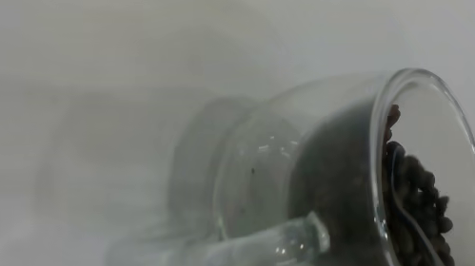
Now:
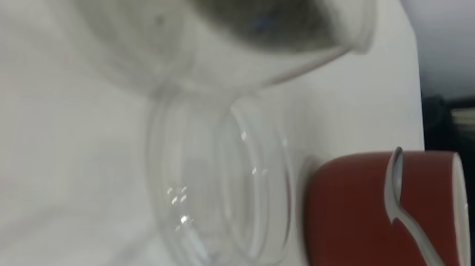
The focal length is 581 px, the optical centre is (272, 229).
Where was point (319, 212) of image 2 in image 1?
out of view
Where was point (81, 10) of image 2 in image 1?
out of view
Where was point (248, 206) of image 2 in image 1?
out of view
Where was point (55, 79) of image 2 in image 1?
out of view
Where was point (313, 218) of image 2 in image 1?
out of view
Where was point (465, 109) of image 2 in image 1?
out of view
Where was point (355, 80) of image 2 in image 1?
out of view
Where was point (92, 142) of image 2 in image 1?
out of view
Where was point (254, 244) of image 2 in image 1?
out of view
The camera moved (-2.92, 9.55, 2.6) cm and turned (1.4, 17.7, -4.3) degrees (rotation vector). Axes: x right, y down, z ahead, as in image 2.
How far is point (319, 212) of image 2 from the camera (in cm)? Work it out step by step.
Match in image 1: out of view, so can't triangulate
Depth by eye ≈ 34.7 cm
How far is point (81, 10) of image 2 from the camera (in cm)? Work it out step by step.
Match in image 1: out of view, so can't triangulate
Depth by eye ≈ 18.7 cm
